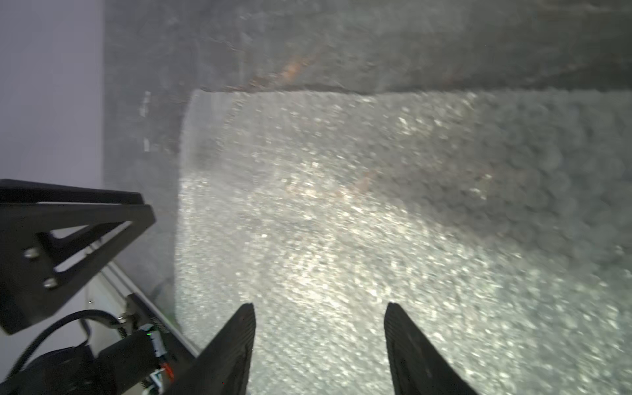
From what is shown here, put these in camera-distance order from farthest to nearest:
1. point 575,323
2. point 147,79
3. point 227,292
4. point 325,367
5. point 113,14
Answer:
1. point 113,14
2. point 147,79
3. point 227,292
4. point 325,367
5. point 575,323

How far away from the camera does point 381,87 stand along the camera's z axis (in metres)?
0.158

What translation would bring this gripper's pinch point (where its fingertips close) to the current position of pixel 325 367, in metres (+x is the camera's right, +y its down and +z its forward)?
(0.006, 0.096, 0.103)

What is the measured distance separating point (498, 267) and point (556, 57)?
0.359 feet

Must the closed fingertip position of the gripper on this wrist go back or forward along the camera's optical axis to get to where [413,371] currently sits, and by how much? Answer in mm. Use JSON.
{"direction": "back", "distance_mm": 26}

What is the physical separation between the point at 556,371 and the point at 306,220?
0.575 feet

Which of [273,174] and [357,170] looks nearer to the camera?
[357,170]

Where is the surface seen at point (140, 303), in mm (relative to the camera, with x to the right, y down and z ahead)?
(-293, 171, 365)

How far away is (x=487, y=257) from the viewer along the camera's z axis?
135 mm

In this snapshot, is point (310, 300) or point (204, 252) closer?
point (310, 300)

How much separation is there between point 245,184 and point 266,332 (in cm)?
14.6

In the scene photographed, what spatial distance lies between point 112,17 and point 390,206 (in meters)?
0.502

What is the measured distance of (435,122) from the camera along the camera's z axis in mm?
143

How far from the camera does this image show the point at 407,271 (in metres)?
0.158

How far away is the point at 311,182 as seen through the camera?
19.2cm

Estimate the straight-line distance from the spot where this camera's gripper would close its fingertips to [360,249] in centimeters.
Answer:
8.6

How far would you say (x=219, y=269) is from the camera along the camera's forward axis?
0.264 m

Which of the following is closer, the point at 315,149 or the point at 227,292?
the point at 315,149

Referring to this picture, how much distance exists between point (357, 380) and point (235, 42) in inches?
12.30

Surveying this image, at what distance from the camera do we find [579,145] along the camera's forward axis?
0.113 meters

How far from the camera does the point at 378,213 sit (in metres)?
0.165

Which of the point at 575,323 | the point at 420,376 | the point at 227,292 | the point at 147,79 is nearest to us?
the point at 420,376

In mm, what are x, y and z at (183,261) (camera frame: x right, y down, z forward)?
(-182, 88, 301)

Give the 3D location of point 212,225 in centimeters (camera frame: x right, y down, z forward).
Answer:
(-12.5, 3.8, 26.4)

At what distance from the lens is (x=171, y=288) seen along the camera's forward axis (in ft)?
1.055

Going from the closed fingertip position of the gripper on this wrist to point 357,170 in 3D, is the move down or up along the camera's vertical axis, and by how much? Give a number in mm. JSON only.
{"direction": "up", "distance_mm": 67}

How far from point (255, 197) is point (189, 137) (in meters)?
0.126
